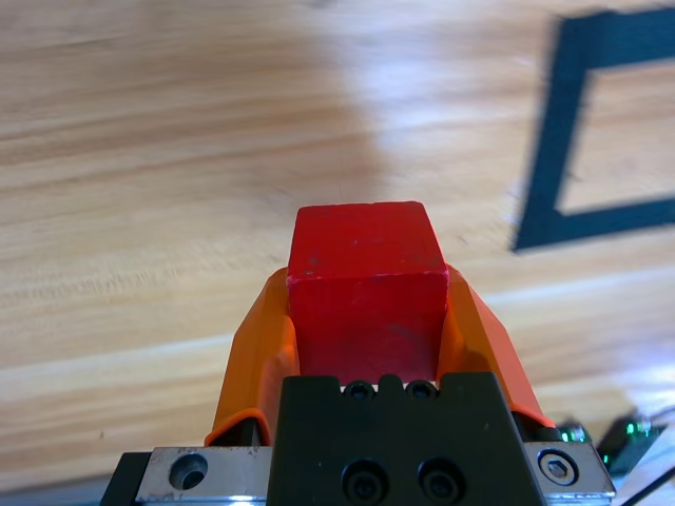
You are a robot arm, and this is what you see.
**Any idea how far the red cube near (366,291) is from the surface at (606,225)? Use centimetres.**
16 centimeters

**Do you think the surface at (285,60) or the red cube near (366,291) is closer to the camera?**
the red cube near (366,291)

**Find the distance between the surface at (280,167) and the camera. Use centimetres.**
16 centimeters

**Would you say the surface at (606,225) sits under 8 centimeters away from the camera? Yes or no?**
no

